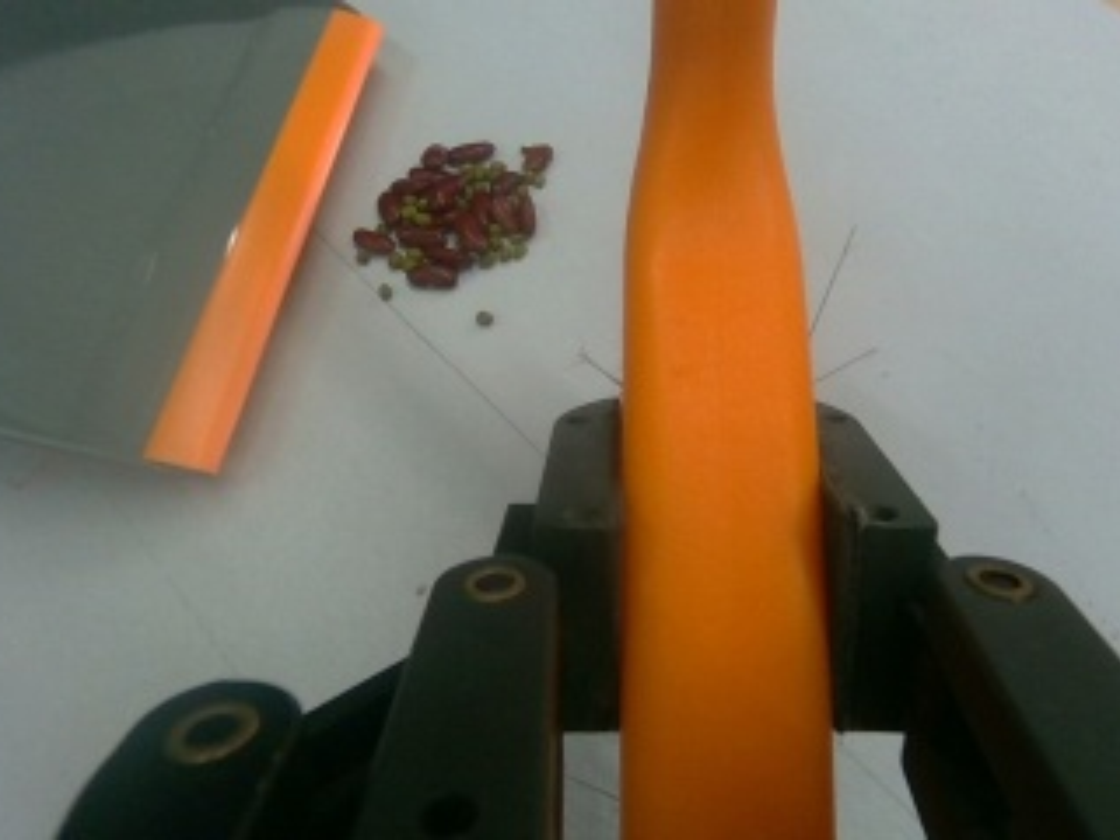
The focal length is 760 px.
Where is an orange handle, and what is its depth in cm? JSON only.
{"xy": [729, 771], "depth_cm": 7.5}
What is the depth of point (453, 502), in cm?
20.4
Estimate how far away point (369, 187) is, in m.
0.253
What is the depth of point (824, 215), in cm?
25.3
